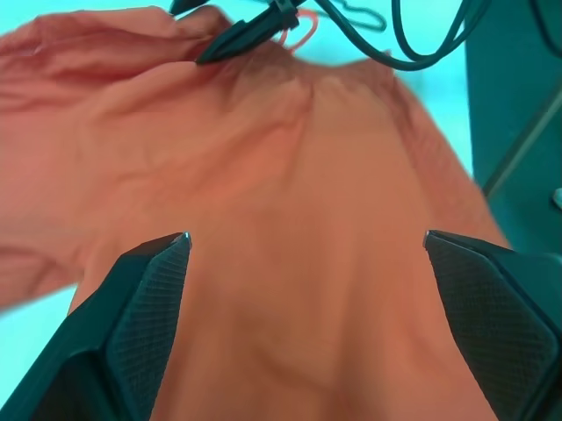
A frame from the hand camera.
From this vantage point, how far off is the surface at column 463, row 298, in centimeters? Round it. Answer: The camera is 8 centimeters from the surface at column 463, row 298.
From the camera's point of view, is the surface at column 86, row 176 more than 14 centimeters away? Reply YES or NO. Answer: YES
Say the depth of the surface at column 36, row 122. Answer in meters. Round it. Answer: Its depth is about 0.28 meters.
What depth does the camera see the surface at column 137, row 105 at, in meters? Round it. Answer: 0.28 meters from the camera.
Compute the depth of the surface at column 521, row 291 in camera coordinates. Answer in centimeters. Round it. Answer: The depth is 6 centimeters.
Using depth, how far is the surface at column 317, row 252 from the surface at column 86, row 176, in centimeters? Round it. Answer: Around 17 centimeters, point to point.
